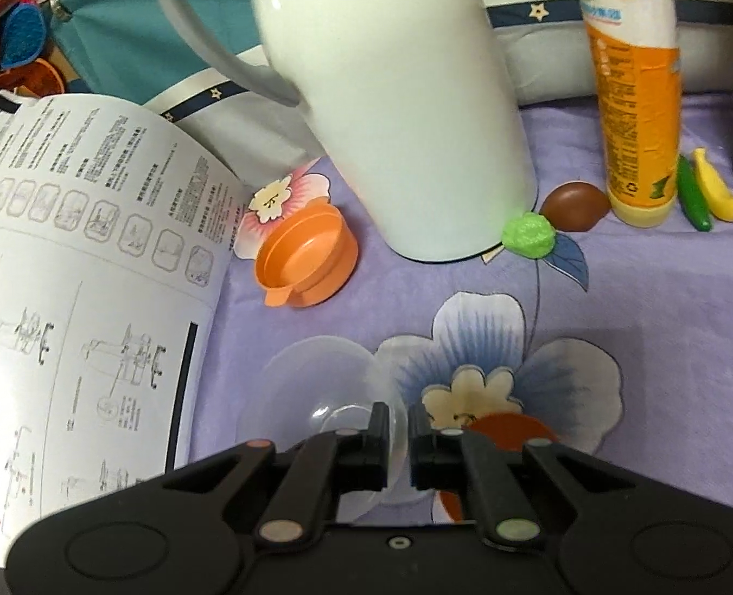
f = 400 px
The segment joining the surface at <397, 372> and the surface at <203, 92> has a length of 40.8 cm.
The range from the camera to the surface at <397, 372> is 27.9 cm.
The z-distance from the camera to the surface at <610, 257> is 24.2 cm.
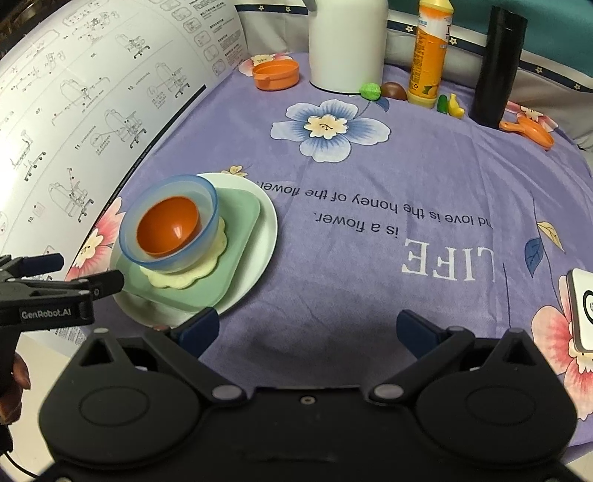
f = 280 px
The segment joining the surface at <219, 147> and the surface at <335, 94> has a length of 23.7 cm.
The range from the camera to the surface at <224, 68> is 51.9 cm.
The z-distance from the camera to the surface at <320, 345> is 21.3 cm.
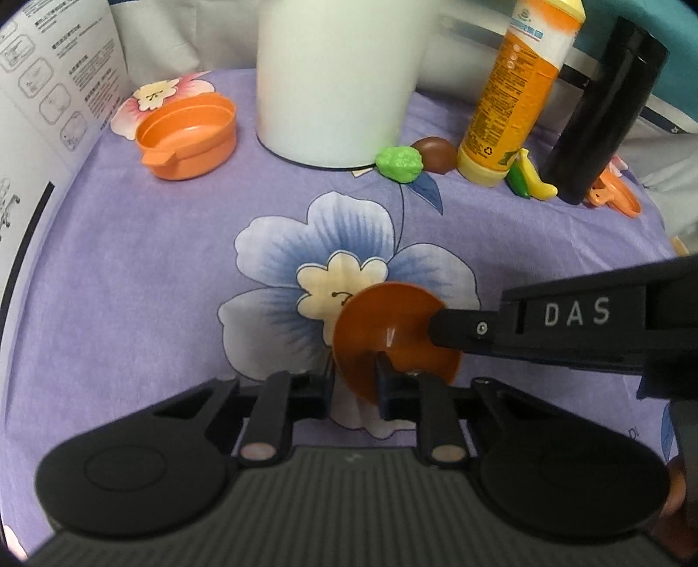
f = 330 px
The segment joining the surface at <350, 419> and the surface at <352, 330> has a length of 4.9 cm.
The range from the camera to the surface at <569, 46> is 16.2 cm.
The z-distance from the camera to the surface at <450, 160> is 28.7 cm.
